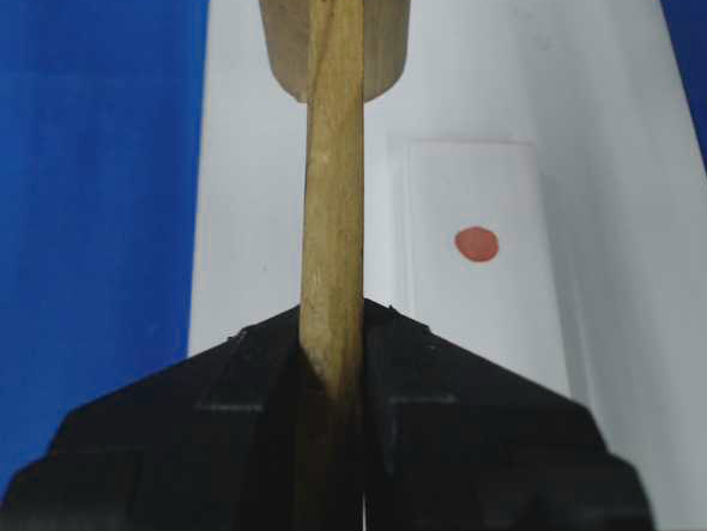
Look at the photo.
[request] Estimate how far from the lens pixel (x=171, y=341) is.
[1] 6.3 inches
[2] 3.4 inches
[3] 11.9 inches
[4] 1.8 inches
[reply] [3] 11.9 inches
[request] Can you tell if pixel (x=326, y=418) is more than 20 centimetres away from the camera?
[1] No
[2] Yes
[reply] [1] No
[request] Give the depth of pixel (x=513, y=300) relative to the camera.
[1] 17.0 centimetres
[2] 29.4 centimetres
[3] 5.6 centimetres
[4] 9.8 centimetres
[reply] [2] 29.4 centimetres
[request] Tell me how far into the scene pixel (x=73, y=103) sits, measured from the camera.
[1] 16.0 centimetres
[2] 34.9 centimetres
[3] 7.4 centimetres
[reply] [2] 34.9 centimetres
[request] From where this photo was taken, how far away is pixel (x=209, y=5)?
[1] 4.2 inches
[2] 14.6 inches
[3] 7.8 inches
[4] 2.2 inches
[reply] [2] 14.6 inches
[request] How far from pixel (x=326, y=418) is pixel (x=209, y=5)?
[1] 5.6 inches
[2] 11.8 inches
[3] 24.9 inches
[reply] [2] 11.8 inches
